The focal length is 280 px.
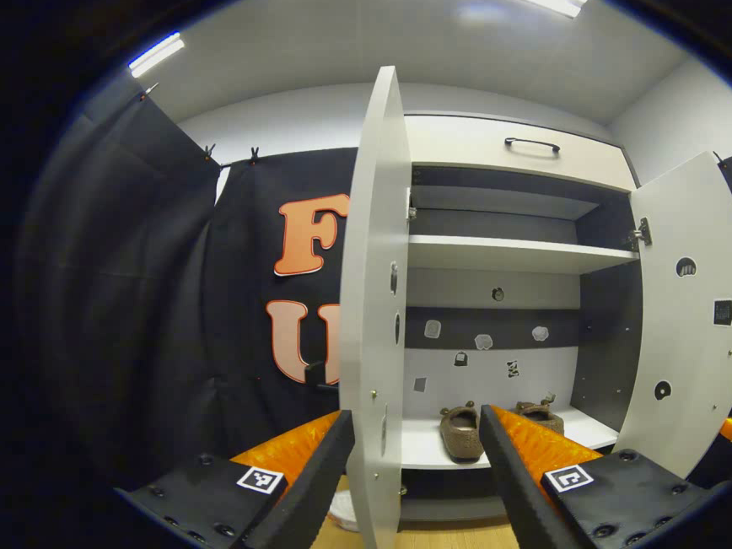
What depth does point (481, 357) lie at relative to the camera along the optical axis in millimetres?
648

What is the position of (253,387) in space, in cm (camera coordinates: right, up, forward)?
(-46.9, -49.0, 92.2)

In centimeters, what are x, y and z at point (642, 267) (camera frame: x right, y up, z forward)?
(58.4, 3.0, 34.9)

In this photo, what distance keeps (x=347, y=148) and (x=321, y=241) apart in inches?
21.48

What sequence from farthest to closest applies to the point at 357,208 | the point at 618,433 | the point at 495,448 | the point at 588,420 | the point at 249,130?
1. the point at 249,130
2. the point at 588,420
3. the point at 618,433
4. the point at 357,208
5. the point at 495,448

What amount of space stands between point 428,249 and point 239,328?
812 millimetres

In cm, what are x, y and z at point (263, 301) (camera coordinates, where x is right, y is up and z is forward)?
(-38.8, -10.8, 95.7)

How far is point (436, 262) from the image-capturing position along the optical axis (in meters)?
0.640

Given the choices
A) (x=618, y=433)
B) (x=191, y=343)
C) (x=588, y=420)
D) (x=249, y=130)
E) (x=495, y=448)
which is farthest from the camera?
(x=249, y=130)

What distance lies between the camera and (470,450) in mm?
367

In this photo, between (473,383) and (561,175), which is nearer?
(561,175)

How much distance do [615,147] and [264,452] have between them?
0.883 m

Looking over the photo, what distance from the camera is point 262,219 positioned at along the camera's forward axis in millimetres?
1030

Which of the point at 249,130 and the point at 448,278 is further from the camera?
the point at 249,130

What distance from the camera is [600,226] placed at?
513mm

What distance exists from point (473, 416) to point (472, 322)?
284 millimetres

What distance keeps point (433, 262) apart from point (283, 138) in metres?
1.149

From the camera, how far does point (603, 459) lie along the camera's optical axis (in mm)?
45

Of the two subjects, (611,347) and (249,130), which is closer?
(611,347)

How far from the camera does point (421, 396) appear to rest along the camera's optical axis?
2.188 ft

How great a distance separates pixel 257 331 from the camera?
946 millimetres

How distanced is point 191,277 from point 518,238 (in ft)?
3.745

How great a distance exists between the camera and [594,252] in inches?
15.59
